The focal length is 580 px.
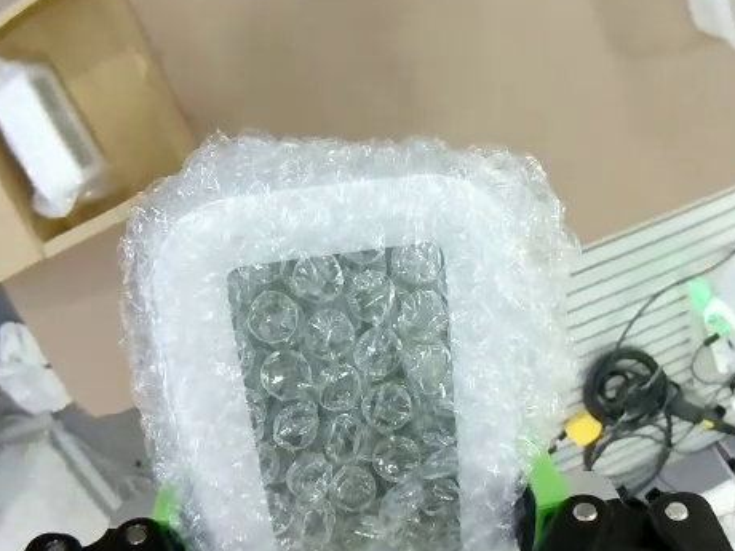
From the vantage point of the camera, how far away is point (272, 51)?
56.0 centimetres

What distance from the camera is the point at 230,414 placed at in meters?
0.099

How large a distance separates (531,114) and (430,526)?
573mm

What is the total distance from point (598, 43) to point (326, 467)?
622 millimetres

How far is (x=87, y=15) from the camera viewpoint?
52.0 cm

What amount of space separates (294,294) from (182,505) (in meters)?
0.047

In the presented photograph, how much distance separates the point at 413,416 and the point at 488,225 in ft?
0.121

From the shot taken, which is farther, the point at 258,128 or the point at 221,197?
the point at 258,128

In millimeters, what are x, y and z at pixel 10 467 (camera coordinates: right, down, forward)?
(-1202, 654, 1631)

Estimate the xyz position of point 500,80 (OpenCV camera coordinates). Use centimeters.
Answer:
(14.4, -20.9, 59.1)

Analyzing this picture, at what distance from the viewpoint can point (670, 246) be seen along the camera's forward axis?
836 millimetres

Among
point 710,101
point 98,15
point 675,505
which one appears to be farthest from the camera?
point 710,101

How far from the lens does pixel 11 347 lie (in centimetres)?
155.9

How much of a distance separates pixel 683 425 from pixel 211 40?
39.64 inches

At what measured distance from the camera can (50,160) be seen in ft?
1.652

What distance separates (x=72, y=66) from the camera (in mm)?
539

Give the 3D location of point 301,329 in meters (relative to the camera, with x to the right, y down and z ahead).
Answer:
(-0.011, 0.009, 0.099)

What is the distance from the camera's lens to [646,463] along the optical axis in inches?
39.55

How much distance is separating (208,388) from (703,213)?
36.36 inches

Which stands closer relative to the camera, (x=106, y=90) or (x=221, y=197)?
(x=221, y=197)

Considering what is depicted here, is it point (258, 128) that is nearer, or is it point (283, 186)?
point (283, 186)

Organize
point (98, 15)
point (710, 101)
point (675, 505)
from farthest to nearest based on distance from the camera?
point (710, 101) → point (98, 15) → point (675, 505)

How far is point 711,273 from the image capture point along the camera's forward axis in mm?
859
